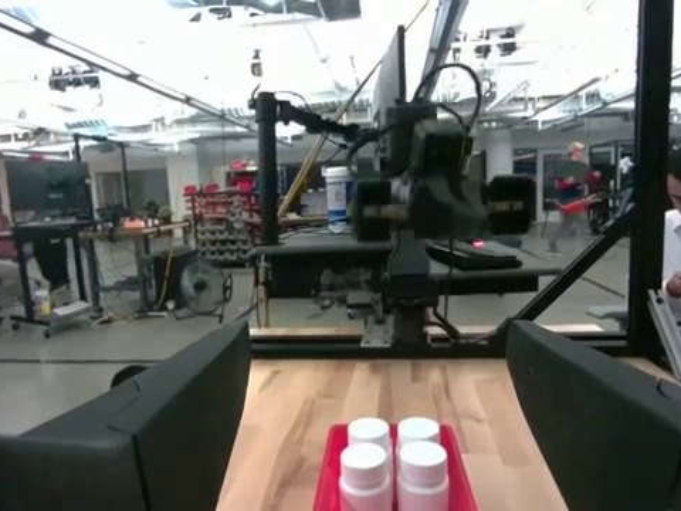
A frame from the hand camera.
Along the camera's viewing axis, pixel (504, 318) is 83 cm out.
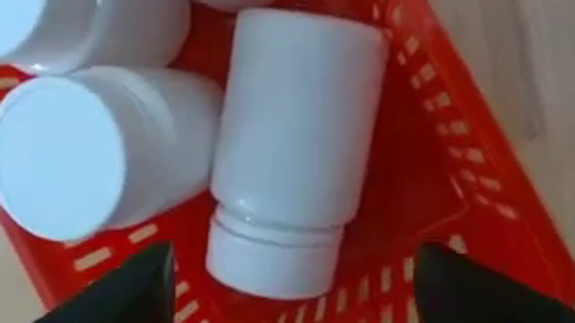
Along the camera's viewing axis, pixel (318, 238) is 15 cm out.
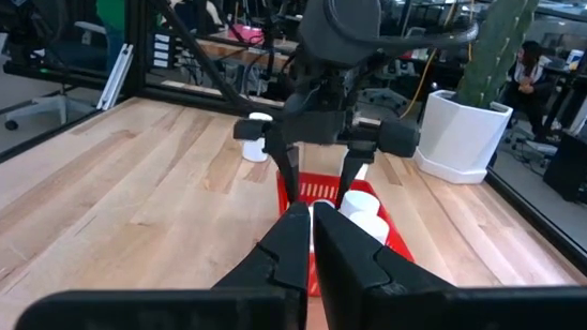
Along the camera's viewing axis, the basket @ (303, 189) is 40 cm out.
